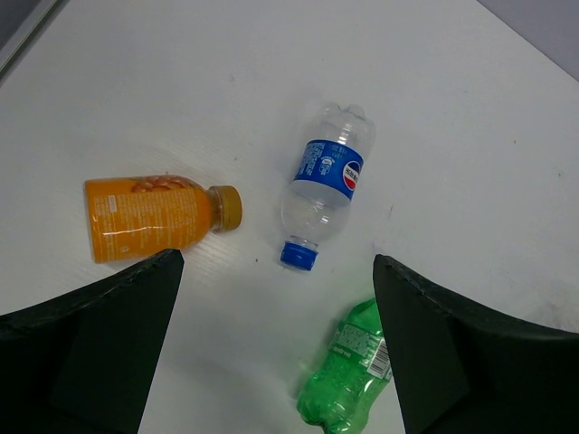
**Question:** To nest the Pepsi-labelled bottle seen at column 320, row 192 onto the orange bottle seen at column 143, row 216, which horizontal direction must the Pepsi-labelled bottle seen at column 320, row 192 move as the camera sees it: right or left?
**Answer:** left

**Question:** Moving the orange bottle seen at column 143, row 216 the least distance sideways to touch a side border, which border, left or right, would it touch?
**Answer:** left

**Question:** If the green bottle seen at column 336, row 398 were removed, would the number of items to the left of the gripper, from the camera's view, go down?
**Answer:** no

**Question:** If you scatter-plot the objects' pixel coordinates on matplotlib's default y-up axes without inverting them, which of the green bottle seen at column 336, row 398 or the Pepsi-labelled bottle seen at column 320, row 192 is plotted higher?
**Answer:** the green bottle

